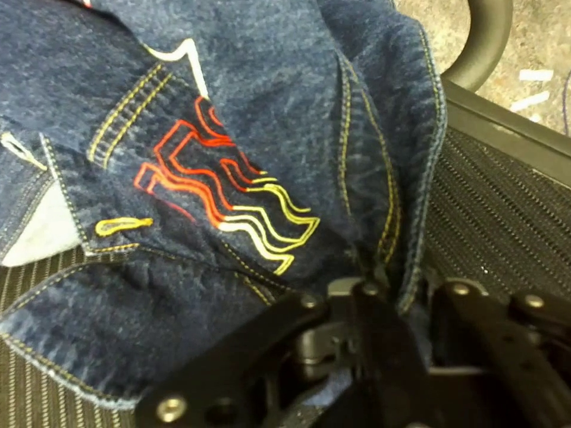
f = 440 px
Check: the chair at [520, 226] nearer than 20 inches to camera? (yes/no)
Yes

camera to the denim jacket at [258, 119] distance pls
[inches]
About 6.8 inches.

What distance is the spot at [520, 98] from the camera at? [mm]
1090 millimetres, roughly.

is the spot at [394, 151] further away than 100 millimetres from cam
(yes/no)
Yes

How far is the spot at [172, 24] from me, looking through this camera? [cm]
About 16.2 centimetres from the camera.

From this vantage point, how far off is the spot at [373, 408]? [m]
About 0.080 metres.

